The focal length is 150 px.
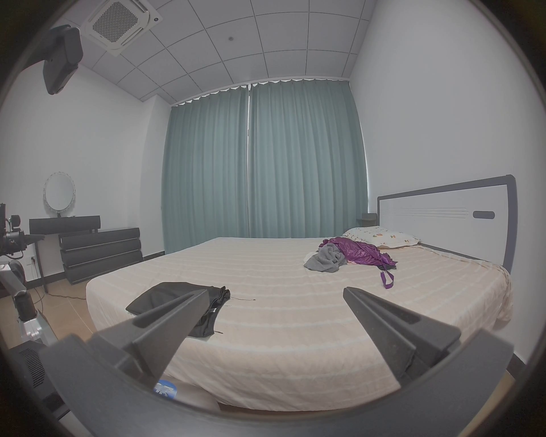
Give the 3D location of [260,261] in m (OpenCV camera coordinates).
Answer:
(-0.074, 0.257, 0.866)

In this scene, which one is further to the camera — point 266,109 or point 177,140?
point 177,140

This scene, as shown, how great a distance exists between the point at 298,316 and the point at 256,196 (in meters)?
1.777

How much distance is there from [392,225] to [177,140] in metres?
3.366

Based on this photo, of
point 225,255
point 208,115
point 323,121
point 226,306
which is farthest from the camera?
point 208,115

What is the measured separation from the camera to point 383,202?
1.405 meters

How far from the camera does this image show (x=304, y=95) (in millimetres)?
1843

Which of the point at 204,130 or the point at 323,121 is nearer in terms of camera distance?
the point at 323,121

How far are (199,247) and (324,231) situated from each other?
154.8 cm

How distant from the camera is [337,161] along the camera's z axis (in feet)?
6.058

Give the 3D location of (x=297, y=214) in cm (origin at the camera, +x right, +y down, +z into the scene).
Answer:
(33.1, -5.5, 196.8)

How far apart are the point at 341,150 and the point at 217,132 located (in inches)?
74.43

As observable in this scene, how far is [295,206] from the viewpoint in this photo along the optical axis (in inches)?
77.34

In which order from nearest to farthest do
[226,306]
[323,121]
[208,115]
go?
[226,306], [323,121], [208,115]

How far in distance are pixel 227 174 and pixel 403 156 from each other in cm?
215.1

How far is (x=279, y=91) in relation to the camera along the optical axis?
74.22 inches

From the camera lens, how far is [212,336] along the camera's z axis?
0.933ft

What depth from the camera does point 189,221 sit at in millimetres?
2186

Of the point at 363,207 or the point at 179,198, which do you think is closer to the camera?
the point at 363,207

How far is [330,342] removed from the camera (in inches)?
10.27

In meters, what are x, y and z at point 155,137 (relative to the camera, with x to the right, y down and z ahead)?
(-2.033, -1.412, 1.941)

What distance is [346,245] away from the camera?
78.7 cm

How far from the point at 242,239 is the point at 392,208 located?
1681mm
